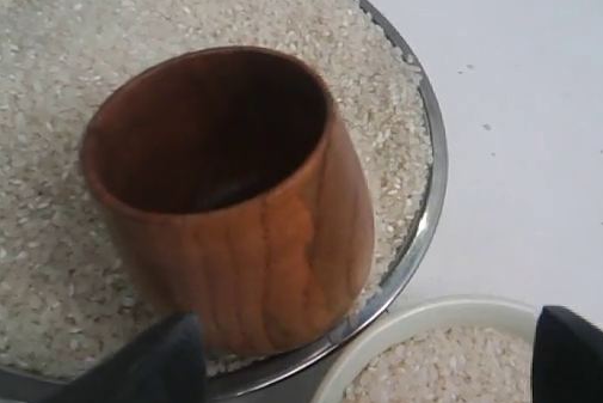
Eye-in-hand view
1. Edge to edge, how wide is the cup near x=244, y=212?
6.6 centimeters
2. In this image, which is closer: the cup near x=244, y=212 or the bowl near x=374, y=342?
The cup
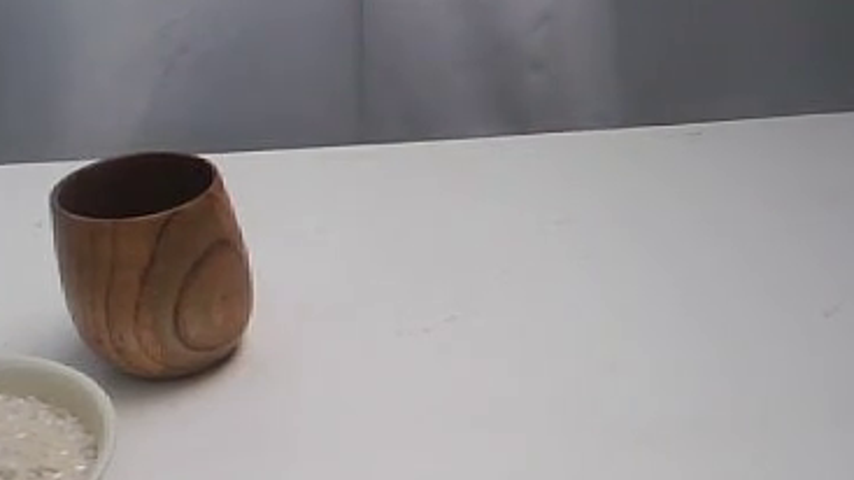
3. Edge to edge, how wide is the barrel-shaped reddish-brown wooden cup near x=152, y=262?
7.4 centimeters
